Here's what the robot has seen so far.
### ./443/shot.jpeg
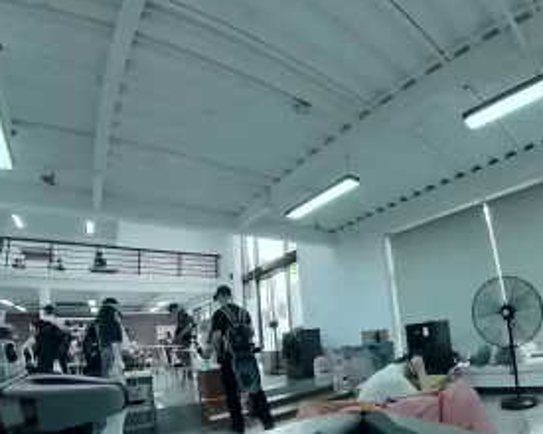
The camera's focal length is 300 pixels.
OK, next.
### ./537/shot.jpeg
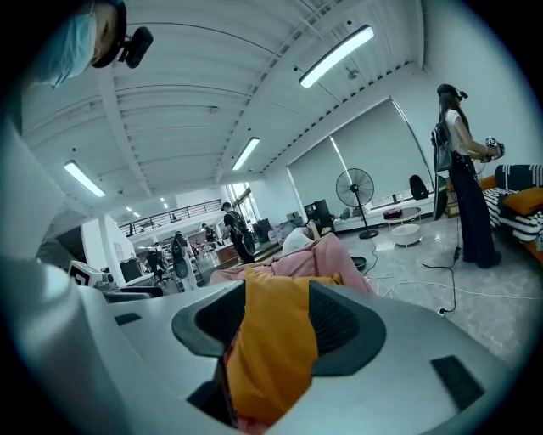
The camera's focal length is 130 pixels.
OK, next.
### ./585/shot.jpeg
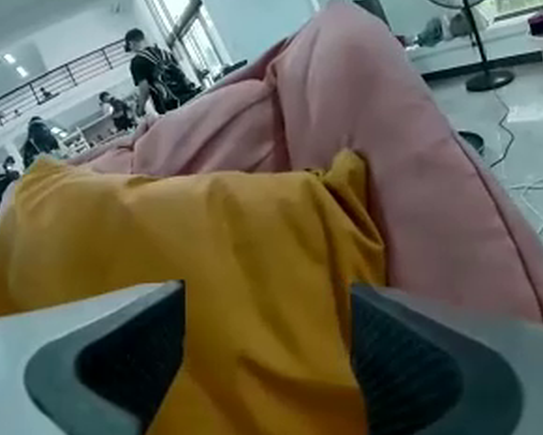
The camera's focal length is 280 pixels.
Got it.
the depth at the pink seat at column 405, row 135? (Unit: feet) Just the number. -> 0.5
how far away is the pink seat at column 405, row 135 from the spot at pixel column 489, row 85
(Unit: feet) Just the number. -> 8.5
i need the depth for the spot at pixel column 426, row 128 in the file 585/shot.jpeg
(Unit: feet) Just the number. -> 0.5
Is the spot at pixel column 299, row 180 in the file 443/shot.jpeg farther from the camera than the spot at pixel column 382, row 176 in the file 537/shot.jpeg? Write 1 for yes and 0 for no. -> 1
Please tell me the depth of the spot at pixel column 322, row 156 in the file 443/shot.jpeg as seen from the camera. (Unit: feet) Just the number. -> 10.2
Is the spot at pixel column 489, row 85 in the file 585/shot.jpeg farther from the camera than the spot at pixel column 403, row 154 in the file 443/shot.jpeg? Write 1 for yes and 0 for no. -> 0
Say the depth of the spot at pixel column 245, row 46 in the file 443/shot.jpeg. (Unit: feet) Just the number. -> 6.6
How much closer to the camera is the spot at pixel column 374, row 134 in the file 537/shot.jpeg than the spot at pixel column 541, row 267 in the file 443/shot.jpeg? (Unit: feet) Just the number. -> 1.5
